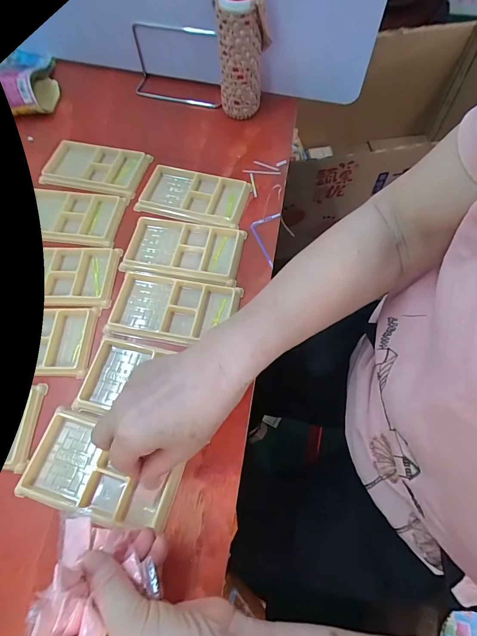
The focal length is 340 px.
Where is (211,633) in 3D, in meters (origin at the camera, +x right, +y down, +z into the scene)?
(-0.016, 0.184, 0.197)

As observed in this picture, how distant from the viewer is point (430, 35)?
2.754 ft

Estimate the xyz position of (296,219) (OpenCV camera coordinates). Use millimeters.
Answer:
(129, -218, 745)

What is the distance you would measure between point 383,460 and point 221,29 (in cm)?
53.3

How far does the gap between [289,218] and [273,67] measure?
0.985 ft

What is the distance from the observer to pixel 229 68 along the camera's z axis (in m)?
0.452

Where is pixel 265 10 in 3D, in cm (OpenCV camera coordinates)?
(3.2, -36.2, 39.6)

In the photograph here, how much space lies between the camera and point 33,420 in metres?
0.328

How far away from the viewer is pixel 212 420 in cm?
24.0

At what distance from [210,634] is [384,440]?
0.224 metres

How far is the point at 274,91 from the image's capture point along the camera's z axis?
53.3 centimetres

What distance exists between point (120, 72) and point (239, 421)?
599mm

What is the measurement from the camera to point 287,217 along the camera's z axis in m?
0.736

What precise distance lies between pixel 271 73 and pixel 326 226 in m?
0.360

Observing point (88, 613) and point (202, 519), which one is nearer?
point (88, 613)

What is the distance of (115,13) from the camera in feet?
1.610

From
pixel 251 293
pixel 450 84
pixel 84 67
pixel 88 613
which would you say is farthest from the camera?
pixel 450 84

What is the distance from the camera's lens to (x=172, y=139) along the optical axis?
50.1 centimetres

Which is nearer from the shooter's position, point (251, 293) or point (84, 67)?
point (251, 293)

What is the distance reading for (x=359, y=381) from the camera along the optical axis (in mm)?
375

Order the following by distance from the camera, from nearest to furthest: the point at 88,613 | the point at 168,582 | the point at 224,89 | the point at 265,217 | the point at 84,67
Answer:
1. the point at 88,613
2. the point at 168,582
3. the point at 265,217
4. the point at 224,89
5. the point at 84,67

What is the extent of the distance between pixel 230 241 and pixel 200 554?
12.65 inches

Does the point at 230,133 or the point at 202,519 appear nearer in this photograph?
the point at 202,519
